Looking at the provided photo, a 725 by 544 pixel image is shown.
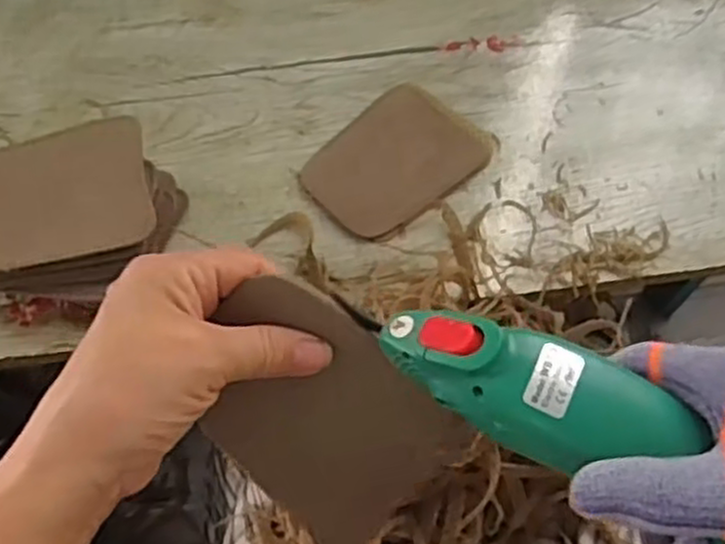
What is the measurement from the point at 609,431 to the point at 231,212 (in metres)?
0.328

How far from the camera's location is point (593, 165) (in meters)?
0.562

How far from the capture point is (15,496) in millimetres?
260

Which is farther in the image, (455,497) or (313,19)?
(313,19)

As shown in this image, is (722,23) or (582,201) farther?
(722,23)

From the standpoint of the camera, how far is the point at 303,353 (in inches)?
12.43

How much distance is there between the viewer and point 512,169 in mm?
555

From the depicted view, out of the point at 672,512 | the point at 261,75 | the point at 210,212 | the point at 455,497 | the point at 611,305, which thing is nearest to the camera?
the point at 672,512

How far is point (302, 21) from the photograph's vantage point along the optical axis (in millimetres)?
619

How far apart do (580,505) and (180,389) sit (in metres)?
0.142

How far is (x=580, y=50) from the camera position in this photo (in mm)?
617

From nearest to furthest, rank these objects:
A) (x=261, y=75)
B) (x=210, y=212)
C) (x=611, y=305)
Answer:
(x=210, y=212)
(x=261, y=75)
(x=611, y=305)

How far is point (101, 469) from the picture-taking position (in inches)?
10.62

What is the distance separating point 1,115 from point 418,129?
0.996 ft

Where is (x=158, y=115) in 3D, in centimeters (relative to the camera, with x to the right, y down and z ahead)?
(-15.0, -11.5, 57.2)

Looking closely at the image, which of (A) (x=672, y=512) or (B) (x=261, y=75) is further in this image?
(B) (x=261, y=75)

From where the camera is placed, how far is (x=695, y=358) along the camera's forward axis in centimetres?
28.7

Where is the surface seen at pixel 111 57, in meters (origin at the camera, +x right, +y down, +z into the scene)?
(-0.193, -0.166, 0.597)

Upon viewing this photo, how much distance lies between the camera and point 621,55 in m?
0.617

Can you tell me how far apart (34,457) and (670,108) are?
0.509 metres

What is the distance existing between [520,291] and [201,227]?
0.217 metres

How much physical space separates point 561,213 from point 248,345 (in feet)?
1.021

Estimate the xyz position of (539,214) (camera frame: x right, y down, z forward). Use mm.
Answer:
(124, -40, 542)
